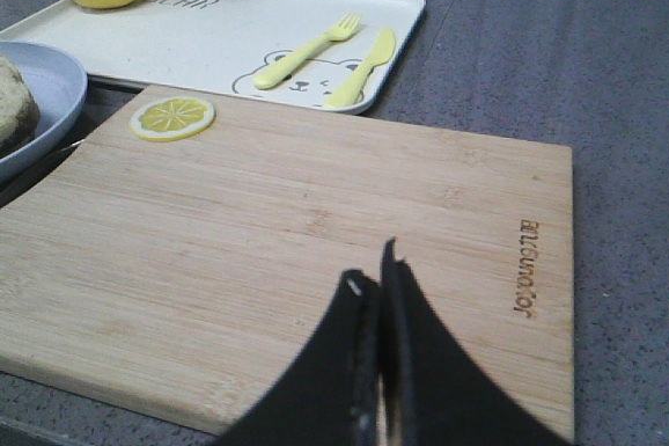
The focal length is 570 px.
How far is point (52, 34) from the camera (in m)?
0.570
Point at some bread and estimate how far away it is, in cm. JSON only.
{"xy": [19, 109], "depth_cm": 38.7}
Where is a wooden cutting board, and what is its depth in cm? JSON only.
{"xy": [170, 271], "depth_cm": 29.9}
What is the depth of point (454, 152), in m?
0.382
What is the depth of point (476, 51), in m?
0.545
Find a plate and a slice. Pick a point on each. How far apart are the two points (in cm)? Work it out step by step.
Plate: at (54, 78), depth ≈ 47.3 cm
Slice: at (174, 118), depth ≈ 41.2 cm
Offset in the image plane ≈ 12.3 cm
Depth offset = 47.3 - 41.2 = 6.1 cm
Distance = sqrt(offset in the image plane^2 + depth offset^2) = sqrt(12.3^2 + 6.1^2) = 13.7 cm
